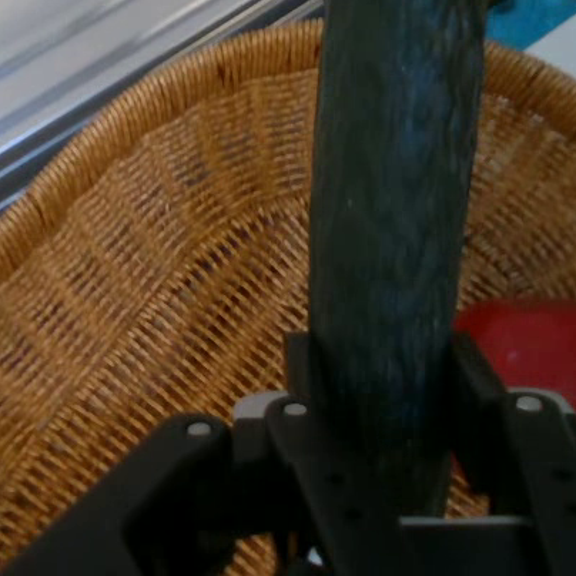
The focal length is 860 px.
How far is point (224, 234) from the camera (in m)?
0.397
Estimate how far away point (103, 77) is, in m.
0.512
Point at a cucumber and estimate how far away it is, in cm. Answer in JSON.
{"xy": [399, 176], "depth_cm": 14.9}
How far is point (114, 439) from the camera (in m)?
0.363
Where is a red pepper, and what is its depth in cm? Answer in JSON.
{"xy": [546, 347], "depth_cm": 30.7}
